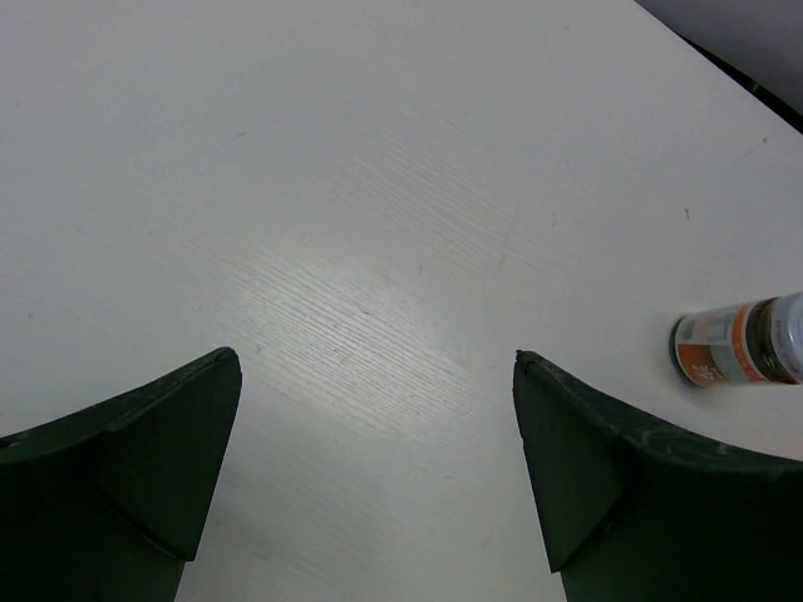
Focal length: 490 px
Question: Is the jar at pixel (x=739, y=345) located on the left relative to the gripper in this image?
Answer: no

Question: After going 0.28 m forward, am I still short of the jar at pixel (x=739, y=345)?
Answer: no

